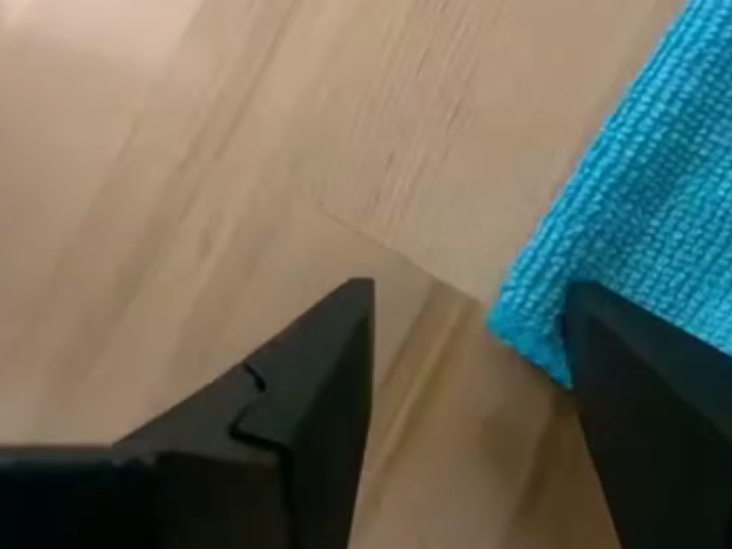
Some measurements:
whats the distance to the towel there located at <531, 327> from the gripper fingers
0.8 cm

